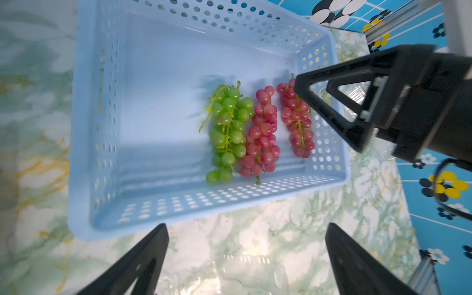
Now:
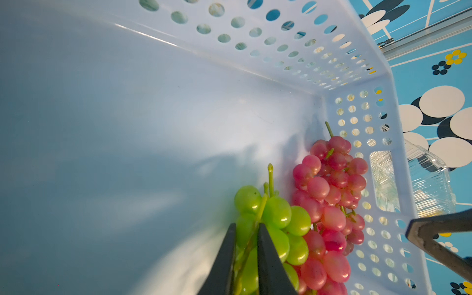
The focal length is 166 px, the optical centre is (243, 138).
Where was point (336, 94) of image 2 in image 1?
[302, 55]
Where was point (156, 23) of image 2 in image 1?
[188, 22]
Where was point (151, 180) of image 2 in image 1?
[186, 79]
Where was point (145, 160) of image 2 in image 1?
[184, 72]
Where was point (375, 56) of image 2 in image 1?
[310, 26]
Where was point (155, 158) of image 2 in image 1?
[187, 72]
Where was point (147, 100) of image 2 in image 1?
[185, 51]
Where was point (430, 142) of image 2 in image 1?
hidden
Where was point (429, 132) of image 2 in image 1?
hidden
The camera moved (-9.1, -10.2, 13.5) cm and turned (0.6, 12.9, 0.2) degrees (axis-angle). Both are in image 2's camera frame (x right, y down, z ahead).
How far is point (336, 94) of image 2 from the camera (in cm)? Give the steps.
In image 1: (302, 55)
Lens distortion: small, but non-square pixels can throw off triangulation
Depth ≈ 23.9 cm
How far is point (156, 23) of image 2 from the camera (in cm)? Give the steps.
In image 1: (188, 22)
Lens distortion: small, but non-square pixels can throw off triangulation
Depth ≈ 9.2 cm
